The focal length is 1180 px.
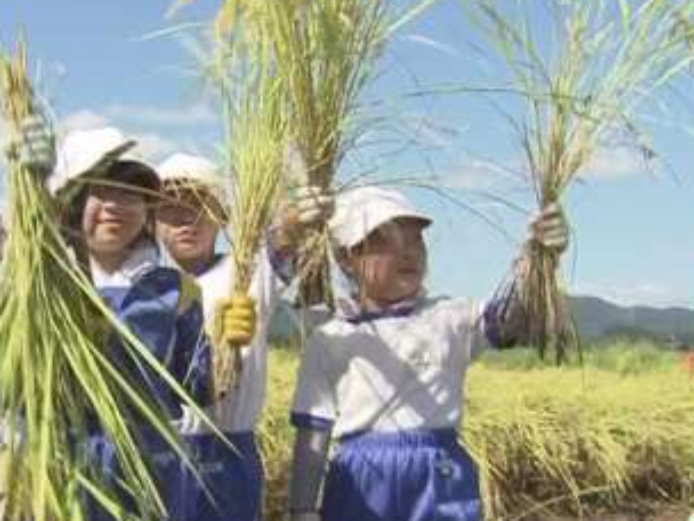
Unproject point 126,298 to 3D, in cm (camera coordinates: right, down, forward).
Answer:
(-49, 8, 261)

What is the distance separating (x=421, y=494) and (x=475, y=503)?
147 millimetres

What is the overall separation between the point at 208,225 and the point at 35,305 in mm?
922

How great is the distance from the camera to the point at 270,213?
2657mm

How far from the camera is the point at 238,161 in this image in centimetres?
265

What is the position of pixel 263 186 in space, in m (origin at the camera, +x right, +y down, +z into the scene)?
(-0.19, -0.16, 2.62)

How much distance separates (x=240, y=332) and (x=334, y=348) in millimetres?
411

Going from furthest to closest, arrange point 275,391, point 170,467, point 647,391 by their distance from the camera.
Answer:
point 647,391
point 275,391
point 170,467

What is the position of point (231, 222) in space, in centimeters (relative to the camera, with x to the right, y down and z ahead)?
(-26, -9, 266)

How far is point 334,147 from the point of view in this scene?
2678 mm

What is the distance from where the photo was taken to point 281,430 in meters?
5.84

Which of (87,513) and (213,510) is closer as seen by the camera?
(87,513)

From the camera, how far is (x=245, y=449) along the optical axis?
297cm

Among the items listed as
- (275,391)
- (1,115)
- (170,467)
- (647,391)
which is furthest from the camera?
(647,391)

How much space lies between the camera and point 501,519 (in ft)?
18.4

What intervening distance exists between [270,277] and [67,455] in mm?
802

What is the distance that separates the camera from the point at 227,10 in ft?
8.73

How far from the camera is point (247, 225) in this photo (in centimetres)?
263

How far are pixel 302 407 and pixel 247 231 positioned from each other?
54 centimetres

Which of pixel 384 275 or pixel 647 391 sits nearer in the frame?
pixel 384 275

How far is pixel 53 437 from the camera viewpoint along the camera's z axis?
216 cm

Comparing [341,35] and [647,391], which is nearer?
[341,35]

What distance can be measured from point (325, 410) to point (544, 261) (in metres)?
0.64
